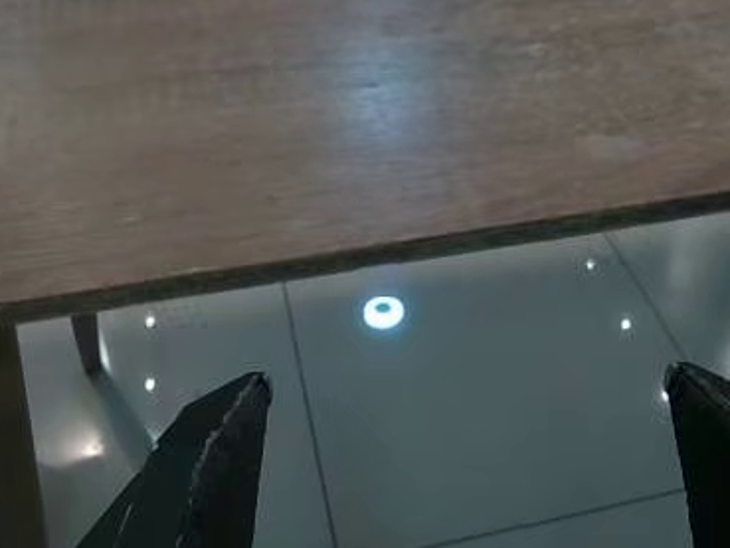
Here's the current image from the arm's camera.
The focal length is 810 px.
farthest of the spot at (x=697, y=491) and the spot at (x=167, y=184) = spot at (x=167, y=184)
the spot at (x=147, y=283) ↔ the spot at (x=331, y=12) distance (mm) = 181
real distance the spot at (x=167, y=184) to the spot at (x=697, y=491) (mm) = 209
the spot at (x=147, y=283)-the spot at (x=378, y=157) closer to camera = spot at (x=147, y=283)
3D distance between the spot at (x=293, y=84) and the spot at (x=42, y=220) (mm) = 111
